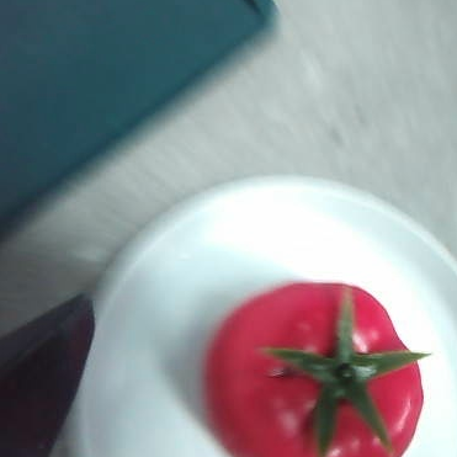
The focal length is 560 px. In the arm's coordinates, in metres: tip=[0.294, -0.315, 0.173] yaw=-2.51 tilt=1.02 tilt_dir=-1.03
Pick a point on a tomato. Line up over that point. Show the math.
Tomato: at (313, 381)
Spot straight below the gripper: (270, 409)
Offset right in the image: about 0.015 m
Offset up in the image: about 0.009 m
Image right, in the arm's axes = (cos(yaw), sin(yaw)) = (cos(-2.51), sin(-2.51)) = (-0.807, -0.590)
Image up, in the arm's axes = (-sin(yaw), cos(yaw)) = (0.590, -0.807)
Move = offset right * image right + offset up * image up = 0.015 * (-0.807, -0.590) + 0.009 * (0.590, -0.807) = (-0.007, -0.016) m
Goal = tip + move = (0.294, -0.315) + (-0.007, -0.016) = (0.287, -0.331) m
Length of the move = sqrt((-0.007)^2 + (-0.016)^2) = 0.017 m
Already lined up (within 0.02 m)? 0.017 < 0.02, so yes
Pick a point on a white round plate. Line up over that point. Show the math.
White round plate: at (253, 234)
Spot straight below the gripper: (270, 409)
Offset right in the image: about -0.006 m
Offset up in the image: about 0.096 m
Image right, in the arm's axes = (cos(yaw), sin(yaw)) = (cos(-2.51), sin(-2.51)) = (-0.807, -0.590)
Image up, in the arm's axes = (-sin(yaw), cos(yaw)) = (0.590, -0.807)
Move = offset right * image right + offset up * image up = -0.006 * (-0.807, -0.590) + 0.096 * (0.590, -0.807) = (0.061, -0.074) m
Goal = tip + move = (0.294, -0.315) + (0.061, -0.074) = (0.355, -0.389) m
Length of the move = sqrt(0.061^2 + (-0.074)^2) = 0.096 m
Already lined up (within 0.02 m)? 0.096 >= 0.02, so no
